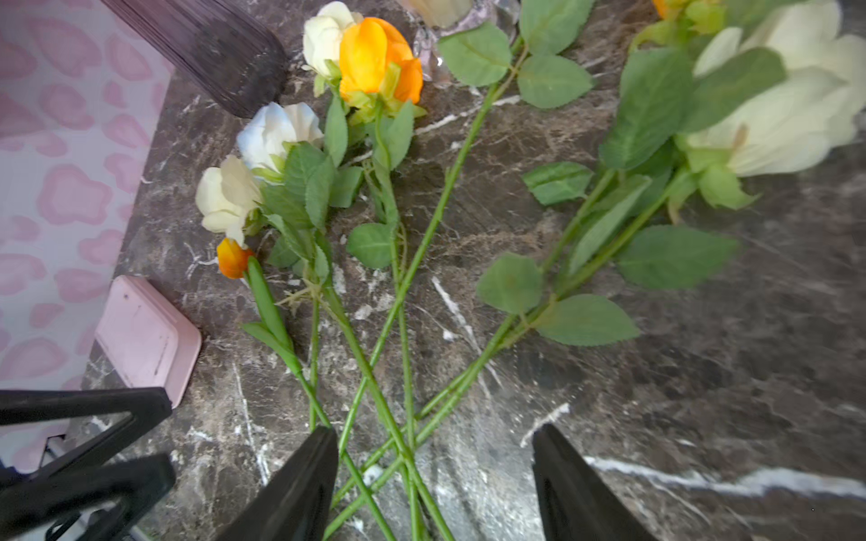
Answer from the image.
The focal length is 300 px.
How far does the hand need to go straight ahead to be even with the orange tulip bud? Reply in plain English.
=> Around 21 centimetres to go.
can u tell if the orange tulip bud is left or right of gripper
Reply in plain English.
=> Left, as far as I can tell.
